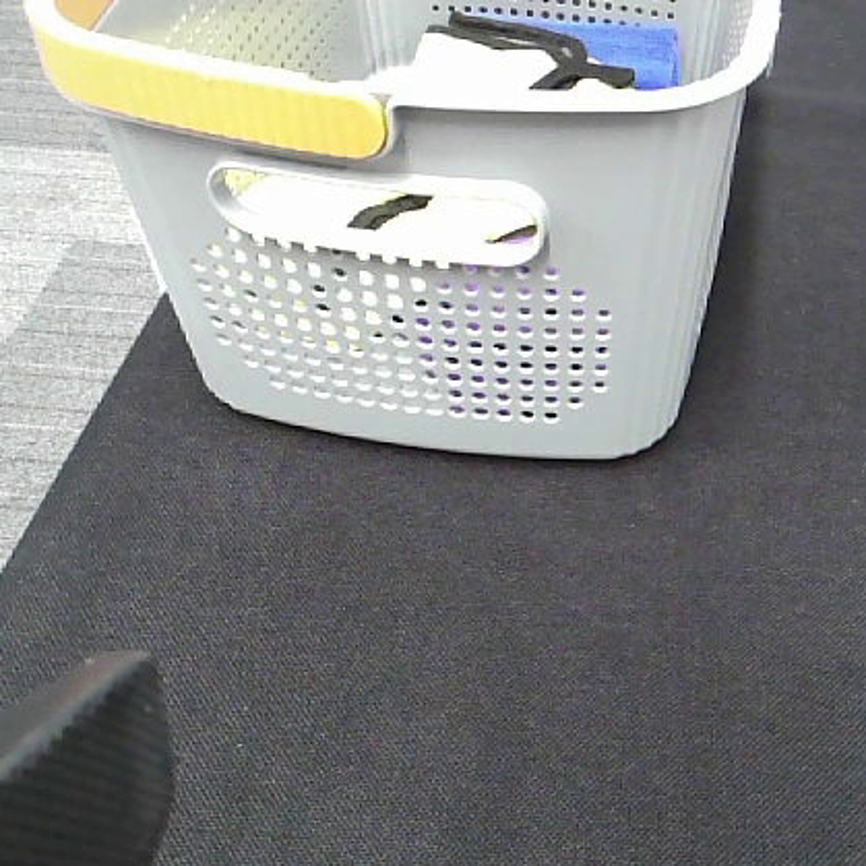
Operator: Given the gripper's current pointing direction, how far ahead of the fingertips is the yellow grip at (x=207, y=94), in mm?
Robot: 243
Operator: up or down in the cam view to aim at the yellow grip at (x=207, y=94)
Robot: up
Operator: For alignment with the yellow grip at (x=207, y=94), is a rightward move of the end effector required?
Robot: no
